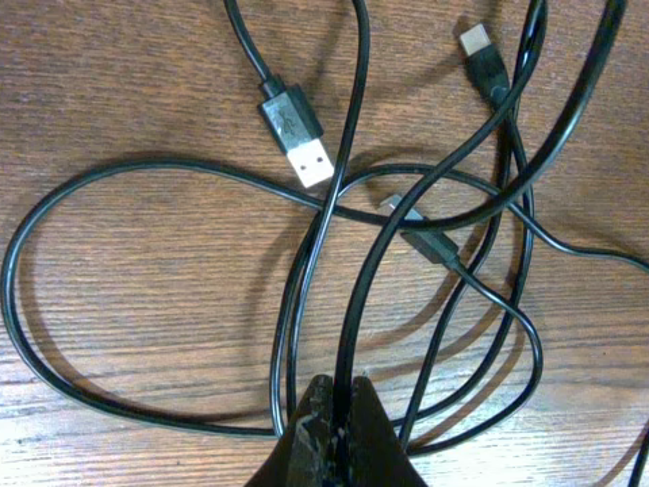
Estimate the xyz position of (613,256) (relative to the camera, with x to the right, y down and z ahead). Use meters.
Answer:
(0.113, 0.005, 0.165)

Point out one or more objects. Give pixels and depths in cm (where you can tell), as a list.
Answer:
- cable (357, 296)
- USB plug (300, 135): 13.9 cm

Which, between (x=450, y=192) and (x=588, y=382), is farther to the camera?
(x=588, y=382)

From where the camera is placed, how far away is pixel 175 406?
157 millimetres

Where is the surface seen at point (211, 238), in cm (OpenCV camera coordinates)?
(-3.7, -0.2, 14.7)

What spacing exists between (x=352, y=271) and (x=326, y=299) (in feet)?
0.045

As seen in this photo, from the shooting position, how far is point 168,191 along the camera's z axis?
0.143m

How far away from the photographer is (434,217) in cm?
15.5

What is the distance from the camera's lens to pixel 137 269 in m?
0.146

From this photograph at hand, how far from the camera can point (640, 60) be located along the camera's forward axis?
0.154m

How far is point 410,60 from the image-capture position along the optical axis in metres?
0.144

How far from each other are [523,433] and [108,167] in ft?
0.609

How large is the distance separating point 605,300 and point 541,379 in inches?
1.62

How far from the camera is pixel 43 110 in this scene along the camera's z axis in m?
0.135

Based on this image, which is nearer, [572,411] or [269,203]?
[269,203]

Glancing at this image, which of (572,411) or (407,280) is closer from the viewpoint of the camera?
(407,280)

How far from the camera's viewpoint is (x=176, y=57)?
0.447 feet

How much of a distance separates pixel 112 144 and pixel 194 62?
1.39 inches
